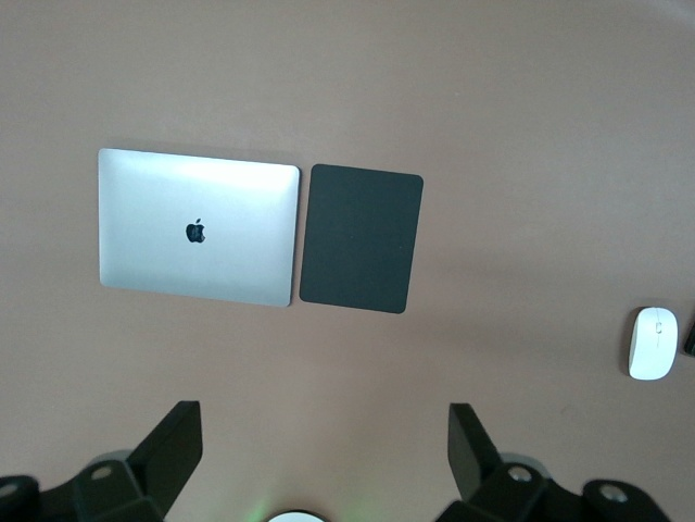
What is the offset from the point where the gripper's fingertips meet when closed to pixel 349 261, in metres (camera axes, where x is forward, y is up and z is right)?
(0.471, 0.068, 0.008)

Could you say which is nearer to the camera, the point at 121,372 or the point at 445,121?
the point at 445,121

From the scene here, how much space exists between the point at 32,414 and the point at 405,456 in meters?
0.637

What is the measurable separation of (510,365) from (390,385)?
0.621 ft

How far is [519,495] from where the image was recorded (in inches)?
3.79

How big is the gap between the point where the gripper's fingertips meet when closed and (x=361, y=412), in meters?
0.543

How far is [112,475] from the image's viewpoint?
4.06 inches

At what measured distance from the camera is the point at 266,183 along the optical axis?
612 millimetres

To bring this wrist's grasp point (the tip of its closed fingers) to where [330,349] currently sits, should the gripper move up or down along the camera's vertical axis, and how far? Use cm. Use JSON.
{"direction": "down", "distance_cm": 6.9}

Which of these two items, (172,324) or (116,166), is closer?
(116,166)

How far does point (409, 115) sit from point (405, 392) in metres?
0.419

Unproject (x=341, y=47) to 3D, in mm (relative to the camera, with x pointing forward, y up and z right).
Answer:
(585, 305, -13)

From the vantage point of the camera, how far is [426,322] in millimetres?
645

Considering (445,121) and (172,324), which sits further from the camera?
(172,324)

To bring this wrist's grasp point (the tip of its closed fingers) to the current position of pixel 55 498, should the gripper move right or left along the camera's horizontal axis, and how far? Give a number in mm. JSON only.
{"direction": "left", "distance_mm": 62}

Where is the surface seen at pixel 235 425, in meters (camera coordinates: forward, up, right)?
(0.695, -0.265, -0.192)

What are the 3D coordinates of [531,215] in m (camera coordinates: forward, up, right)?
(0.610, 0.072, 0.262)

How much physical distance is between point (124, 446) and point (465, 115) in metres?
0.765

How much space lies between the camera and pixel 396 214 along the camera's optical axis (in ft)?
2.030

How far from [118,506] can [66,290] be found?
71.1cm

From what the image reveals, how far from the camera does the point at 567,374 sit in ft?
2.125

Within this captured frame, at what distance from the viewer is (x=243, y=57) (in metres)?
0.594

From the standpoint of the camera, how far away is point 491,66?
0.578 m

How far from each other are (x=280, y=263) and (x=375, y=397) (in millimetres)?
260

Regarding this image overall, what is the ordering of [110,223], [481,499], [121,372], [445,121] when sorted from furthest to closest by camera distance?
[121,372], [110,223], [445,121], [481,499]

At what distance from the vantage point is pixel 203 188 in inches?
24.43

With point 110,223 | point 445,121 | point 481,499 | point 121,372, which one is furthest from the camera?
point 121,372
